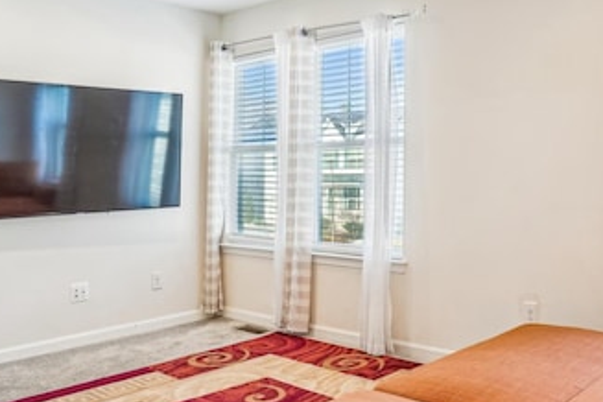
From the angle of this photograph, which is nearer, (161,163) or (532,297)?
(532,297)

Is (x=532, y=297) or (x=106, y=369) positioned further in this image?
(x=106, y=369)

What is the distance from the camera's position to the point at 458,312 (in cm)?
356

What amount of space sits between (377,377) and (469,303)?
689mm

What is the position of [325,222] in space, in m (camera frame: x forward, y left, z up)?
(4.49, -0.19, -0.15)

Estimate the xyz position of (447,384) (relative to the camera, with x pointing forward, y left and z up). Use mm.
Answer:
(2021, -499, -627)

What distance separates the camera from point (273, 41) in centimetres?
474

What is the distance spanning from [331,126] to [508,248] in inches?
65.0

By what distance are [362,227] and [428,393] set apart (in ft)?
7.51

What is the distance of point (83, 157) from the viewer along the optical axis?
174 inches

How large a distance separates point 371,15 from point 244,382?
7.92 ft

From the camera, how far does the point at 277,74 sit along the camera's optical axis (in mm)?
4700

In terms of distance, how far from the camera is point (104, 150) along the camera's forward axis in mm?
4522

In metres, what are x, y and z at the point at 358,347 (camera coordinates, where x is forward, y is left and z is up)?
(4.08, -0.40, -0.98)

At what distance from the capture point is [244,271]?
16.6ft

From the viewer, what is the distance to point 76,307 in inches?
180

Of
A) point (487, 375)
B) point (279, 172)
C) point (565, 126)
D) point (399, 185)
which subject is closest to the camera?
point (487, 375)

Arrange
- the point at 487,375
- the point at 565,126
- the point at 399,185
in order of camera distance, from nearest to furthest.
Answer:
the point at 487,375 < the point at 565,126 < the point at 399,185

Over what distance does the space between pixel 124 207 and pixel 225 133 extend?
1.00 metres

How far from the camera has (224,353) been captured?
164 inches

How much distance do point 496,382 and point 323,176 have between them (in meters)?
2.64

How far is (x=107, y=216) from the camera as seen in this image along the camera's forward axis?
4.70 m

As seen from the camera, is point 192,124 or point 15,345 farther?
point 192,124
